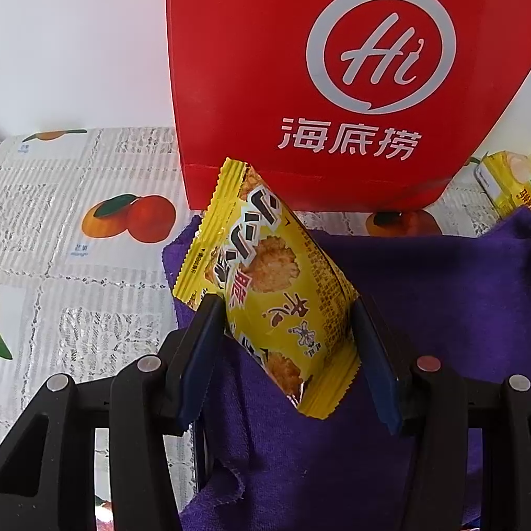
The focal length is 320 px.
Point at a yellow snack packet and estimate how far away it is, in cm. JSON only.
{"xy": [288, 297], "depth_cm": 9.4}
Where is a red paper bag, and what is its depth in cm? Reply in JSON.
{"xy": [361, 11], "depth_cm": 12.6}
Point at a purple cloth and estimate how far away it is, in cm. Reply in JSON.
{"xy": [486, 304], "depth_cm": 23.6}
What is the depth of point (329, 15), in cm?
12.9
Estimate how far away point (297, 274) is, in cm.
9.7
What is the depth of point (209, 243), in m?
0.11
